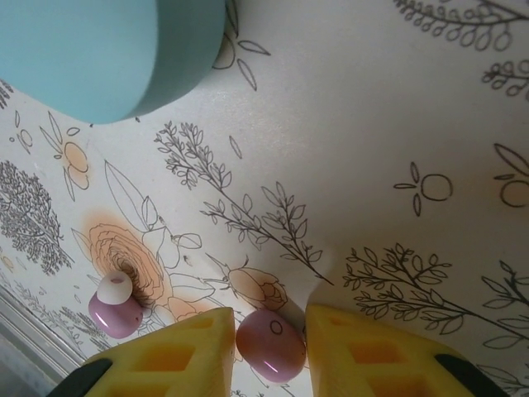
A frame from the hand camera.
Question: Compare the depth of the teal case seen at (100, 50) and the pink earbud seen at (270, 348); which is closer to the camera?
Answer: teal case

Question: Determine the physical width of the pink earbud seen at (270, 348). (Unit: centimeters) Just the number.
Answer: 2

